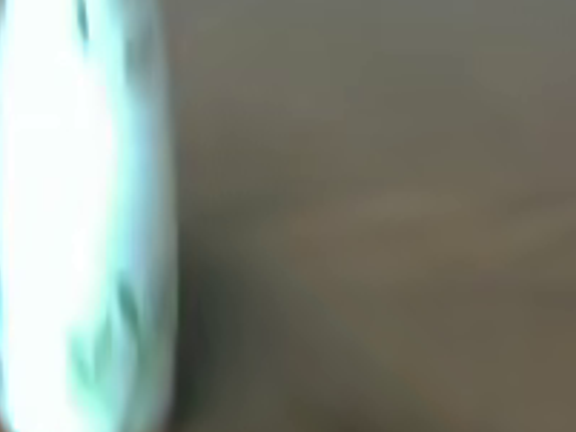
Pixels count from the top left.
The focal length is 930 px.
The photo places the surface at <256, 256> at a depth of 33 centimeters.
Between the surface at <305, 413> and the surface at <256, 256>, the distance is 7 centimeters.
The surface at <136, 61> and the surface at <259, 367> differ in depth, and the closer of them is the surface at <136, 61>.
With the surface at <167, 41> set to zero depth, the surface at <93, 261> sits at -23 centimeters.
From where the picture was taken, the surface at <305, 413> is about 28 centimeters away.
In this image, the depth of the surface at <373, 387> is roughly 29 centimeters.
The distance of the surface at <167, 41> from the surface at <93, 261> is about 24 centimeters.
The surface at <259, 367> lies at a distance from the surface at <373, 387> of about 3 centimeters.
